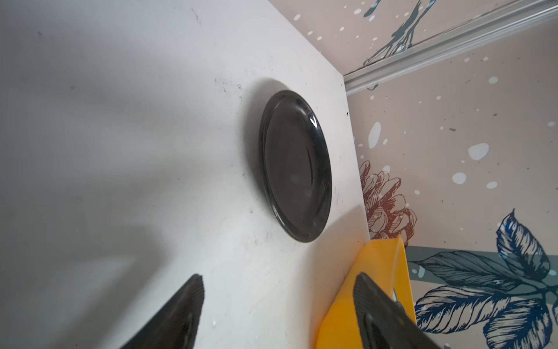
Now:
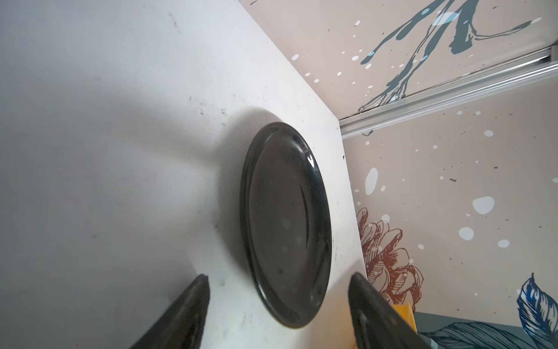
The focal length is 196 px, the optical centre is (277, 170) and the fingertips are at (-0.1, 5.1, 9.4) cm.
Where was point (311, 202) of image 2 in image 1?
[314, 155]
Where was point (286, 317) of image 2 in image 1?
[298, 235]
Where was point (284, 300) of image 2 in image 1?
[294, 224]
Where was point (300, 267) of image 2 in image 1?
[306, 205]
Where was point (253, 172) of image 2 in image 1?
[266, 134]
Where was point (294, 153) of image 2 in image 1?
[298, 116]
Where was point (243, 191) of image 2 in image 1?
[261, 149]
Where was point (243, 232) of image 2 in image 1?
[262, 177]
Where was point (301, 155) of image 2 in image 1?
[304, 117]
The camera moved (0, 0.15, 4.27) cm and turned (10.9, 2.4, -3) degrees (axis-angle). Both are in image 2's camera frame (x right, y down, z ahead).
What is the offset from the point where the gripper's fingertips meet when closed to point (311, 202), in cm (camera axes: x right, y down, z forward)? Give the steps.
Match in image 1: (314, 155)
Lens distortion: small
With the camera's turn undone = (314, 155) rotated by (-10.9, -2.4, 3) degrees = (305, 194)
Disparity in y = 194 - 202 = -8 px, too small to triangulate
Estimated depth ~ 21.8 cm
Right of the camera ~ 3.7 cm
Down from the camera ~ 3.4 cm
From the fingertips = (right, down, depth) - fingertips = (3.7, 3.4, 21.8) - (-0.1, 5.1, 9.4) = (3.8, -1.7, 12.4) cm
Between the fingers? no
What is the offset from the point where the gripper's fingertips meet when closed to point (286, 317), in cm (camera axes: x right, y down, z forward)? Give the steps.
Match in image 1: (298, 235)
Lens distortion: small
With the camera's turn undone = (298, 235) rotated by (-10.9, -2.4, 3) degrees = (286, 280)
Disparity in y = 280 - 317 = -37 px
Pixels from centre = 280 - 170 = 110 px
Depth = (focal length * move down - pixels from centre * move ahead) / disparity = (196 * 0.15 - 110 * 4.27) / (-37) = (29.4 - 469.7) / (-37) = -440.3 / (-37) = 11.9 cm
Right of the camera ~ 0.6 cm
Down from the camera ~ 8.3 cm
From the fingertips = (right, down, depth) - fingertips = (0.6, 8.3, 11.9) - (-0.1, 5.1, 9.4) = (0.7, 3.2, 2.5) cm
Between the fingers? no
